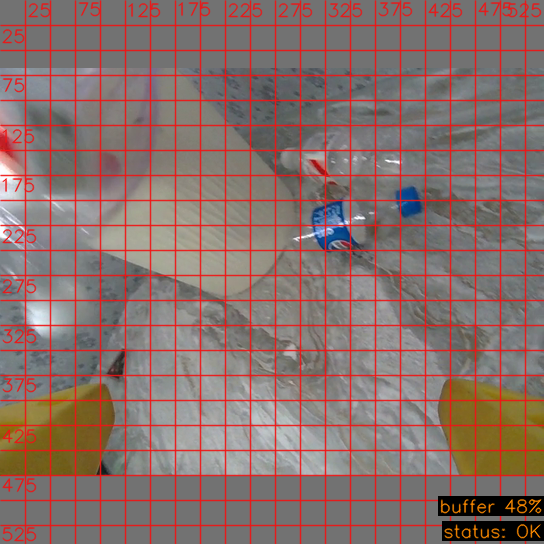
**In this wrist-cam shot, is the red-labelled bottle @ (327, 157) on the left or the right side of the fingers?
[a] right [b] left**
a

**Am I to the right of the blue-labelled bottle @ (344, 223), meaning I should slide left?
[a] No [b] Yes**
a

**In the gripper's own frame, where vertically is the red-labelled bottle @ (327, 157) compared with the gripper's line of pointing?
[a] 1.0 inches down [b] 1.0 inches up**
b

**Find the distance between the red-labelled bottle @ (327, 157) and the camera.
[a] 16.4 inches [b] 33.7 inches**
a

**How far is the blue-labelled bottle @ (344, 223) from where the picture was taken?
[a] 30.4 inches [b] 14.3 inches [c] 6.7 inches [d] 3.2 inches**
b

